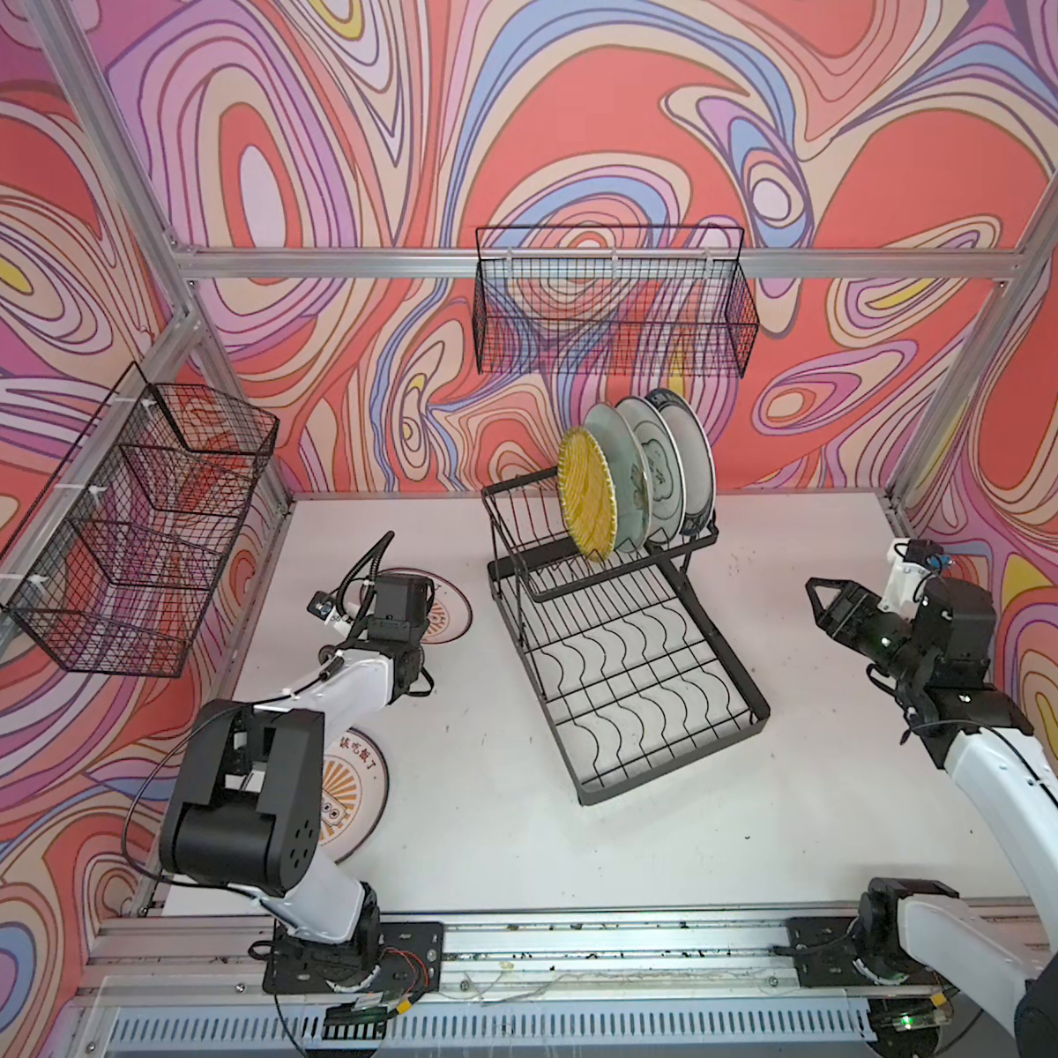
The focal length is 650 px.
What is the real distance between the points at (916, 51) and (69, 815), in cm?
131.2
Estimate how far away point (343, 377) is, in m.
1.075
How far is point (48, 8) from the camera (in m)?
0.679
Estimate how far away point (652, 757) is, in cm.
88.8
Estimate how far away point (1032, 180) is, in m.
0.841
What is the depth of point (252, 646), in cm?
103.0
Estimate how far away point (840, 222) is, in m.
0.896
